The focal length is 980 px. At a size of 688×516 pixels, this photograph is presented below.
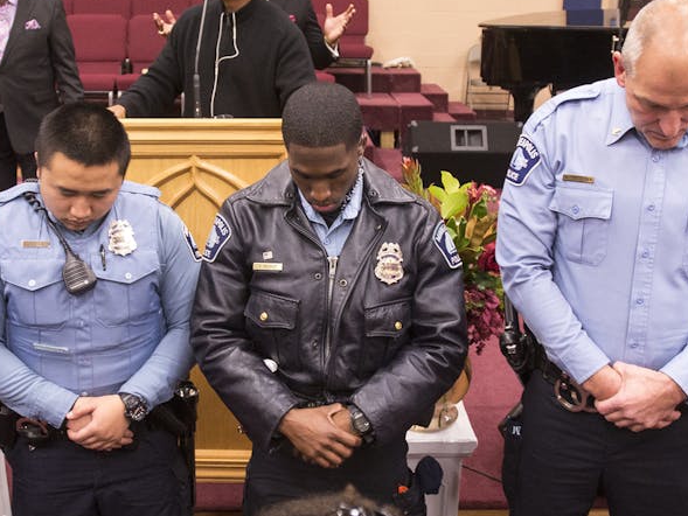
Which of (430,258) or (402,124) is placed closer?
(430,258)

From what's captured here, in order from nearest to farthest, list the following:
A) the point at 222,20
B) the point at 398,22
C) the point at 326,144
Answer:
the point at 326,144, the point at 222,20, the point at 398,22

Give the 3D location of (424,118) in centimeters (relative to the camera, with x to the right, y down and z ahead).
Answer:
(64, -111, 797)

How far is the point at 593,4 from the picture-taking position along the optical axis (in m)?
10.2

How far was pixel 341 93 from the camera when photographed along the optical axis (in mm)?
2143

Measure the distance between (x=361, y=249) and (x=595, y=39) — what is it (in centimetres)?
504

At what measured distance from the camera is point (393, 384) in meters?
2.16

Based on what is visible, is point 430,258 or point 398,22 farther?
point 398,22

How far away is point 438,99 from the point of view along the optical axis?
8.83 m

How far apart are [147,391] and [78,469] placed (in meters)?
0.25

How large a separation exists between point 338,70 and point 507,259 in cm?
661

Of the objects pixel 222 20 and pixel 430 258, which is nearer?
pixel 430 258

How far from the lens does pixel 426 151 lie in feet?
18.1

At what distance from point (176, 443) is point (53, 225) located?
61cm

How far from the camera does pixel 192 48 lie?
12.6ft

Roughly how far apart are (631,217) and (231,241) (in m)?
0.87

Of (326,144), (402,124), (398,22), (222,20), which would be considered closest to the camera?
(326,144)

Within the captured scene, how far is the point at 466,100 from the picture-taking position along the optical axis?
34.7 ft

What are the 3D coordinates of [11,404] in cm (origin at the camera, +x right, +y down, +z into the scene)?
(-76, 34, 219)

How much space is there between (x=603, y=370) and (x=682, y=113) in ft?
1.80

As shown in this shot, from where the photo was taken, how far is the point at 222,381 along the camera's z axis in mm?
2184

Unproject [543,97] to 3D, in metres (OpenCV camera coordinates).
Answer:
(2.00, -1.61, 10.08)

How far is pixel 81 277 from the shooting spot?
2.18 metres
